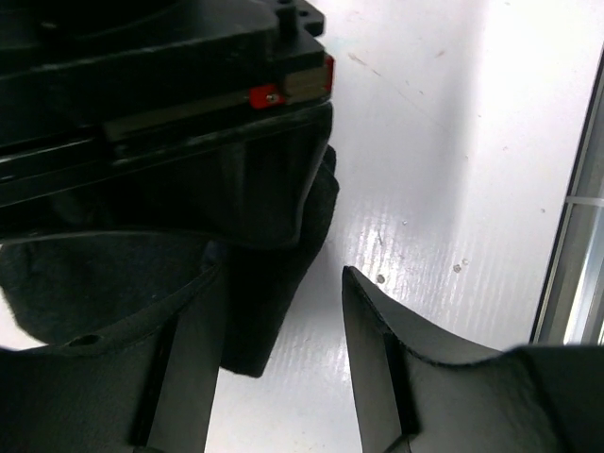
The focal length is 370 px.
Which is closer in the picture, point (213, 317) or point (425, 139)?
point (213, 317)

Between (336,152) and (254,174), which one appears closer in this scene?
(254,174)

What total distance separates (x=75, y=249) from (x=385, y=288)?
152 mm

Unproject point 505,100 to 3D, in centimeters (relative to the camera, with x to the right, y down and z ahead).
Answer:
(10.0, -6.3, 17.8)

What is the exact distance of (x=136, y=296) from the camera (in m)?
0.18

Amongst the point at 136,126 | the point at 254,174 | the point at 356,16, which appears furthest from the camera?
the point at 356,16

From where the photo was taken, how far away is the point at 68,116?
6.1 cm

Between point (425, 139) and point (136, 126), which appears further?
point (425, 139)

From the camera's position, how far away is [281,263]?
0.506 ft

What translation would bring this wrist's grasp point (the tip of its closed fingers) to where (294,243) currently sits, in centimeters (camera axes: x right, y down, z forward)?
(0.4, -1.2, 0.0)

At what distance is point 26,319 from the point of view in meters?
0.18

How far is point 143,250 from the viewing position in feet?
0.57

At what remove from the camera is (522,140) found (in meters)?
0.18

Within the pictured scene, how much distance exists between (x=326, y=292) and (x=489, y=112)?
11.9 cm

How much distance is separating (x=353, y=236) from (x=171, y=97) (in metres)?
0.13

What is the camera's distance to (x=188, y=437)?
0.317ft

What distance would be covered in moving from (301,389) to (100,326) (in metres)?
0.10

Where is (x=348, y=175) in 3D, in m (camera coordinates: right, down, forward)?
(0.024, -0.026, 0.181)

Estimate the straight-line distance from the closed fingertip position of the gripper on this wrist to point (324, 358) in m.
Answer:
0.07

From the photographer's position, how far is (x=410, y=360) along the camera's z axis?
60 millimetres

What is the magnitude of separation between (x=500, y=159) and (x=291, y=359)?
5.72 inches

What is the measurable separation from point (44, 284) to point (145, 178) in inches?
4.87

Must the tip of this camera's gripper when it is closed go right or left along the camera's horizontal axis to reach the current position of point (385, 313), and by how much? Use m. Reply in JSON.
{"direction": "right", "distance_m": 0.028}

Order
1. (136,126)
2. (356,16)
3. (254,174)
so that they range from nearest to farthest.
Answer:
(136,126) < (254,174) < (356,16)

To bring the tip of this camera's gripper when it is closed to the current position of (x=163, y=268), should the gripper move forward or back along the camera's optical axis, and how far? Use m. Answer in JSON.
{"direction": "forward", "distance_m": 0.026}

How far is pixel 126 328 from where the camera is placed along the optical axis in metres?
0.08

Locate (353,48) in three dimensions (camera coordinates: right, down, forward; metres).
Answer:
(0.025, -0.086, 0.175)
